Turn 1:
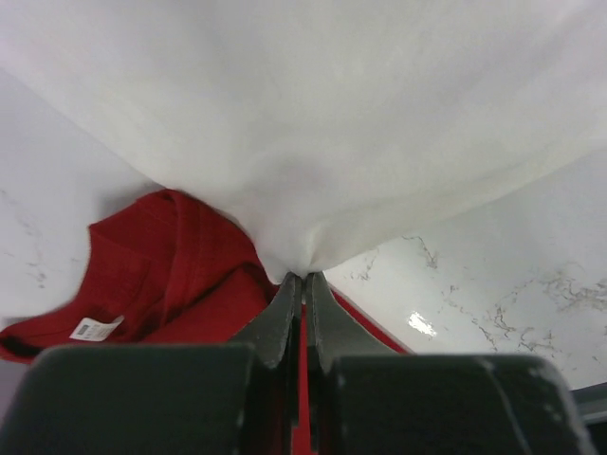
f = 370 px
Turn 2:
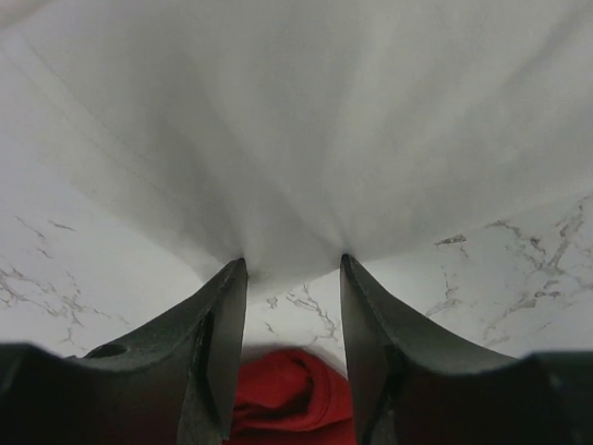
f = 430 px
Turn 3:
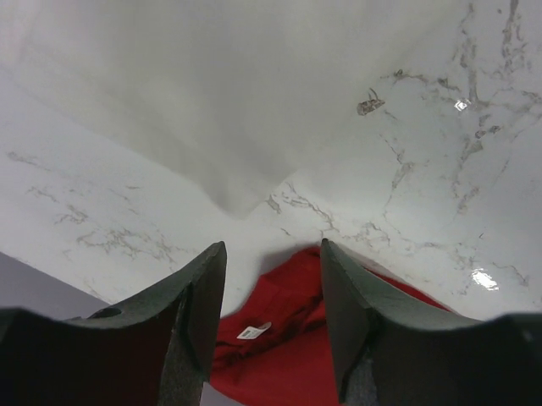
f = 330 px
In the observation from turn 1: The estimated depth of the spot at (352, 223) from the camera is 153 mm.
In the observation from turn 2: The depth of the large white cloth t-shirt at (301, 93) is 111 mm.
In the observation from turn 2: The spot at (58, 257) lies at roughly 170 mm from the camera.
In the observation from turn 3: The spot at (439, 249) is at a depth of 179 mm.
